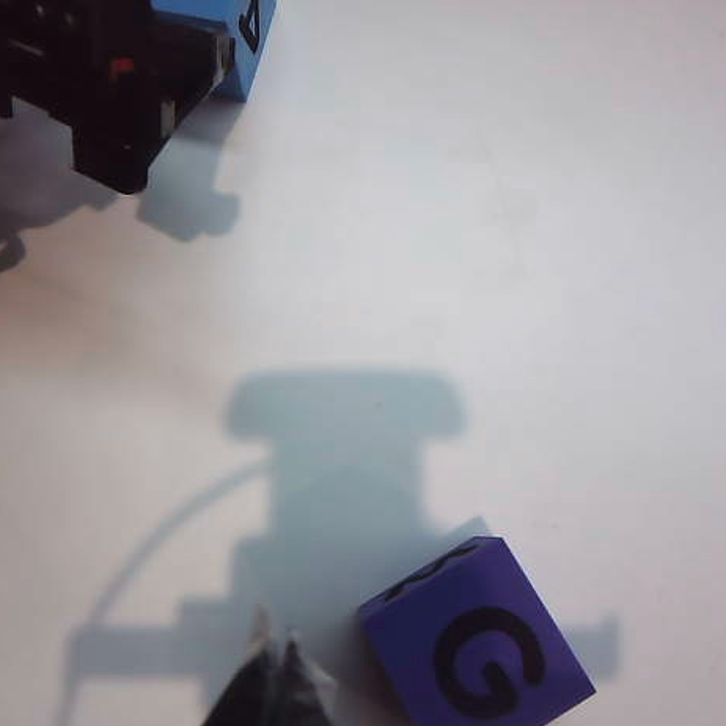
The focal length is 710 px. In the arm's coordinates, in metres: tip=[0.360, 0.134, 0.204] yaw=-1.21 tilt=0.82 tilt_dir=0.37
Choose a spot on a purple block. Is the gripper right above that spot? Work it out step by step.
Purple block: at (483, 668)
Going straight down, the gripper lands at: (328, 603)
Error right in the picture ≈ 0.047 m
Error up in the picture ≈ -0.016 m
Picture right, in the arm's axes = (cos(yaw), sin(yaw)) = (cos(-1.21), sin(-1.21)) = (0.353, -0.936)
Picture up, in the arm's axes = (-sin(yaw), cos(yaw)) = (0.936, 0.353)
Move = error right * picture right + error up * picture up = 0.047 * (0.353, -0.936) + (-0.016) * (0.936, 0.353) = (0.002, -0.050) m
Goal = tip + move = (0.360, 0.134) + (0.002, -0.050) = (0.362, 0.084) m
Length of the move = sqrt(0.002^2 + (-0.050)^2) = 0.050 m
Lined up (within 0.02 m)? 0.050 >= 0.02, so no
